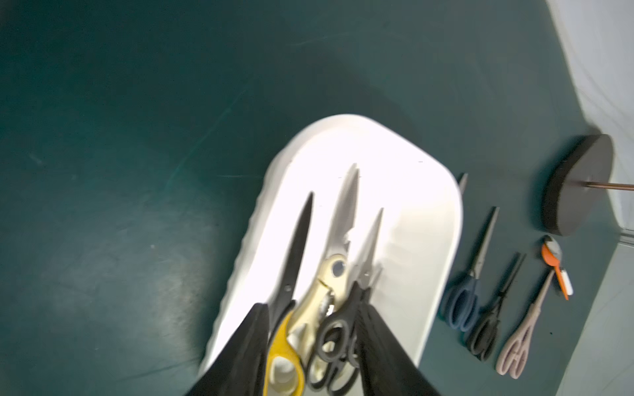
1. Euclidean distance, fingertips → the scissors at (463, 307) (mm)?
Something like 293 mm.
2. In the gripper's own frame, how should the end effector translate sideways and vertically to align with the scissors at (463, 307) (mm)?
Shift 197 mm right and 170 mm down.
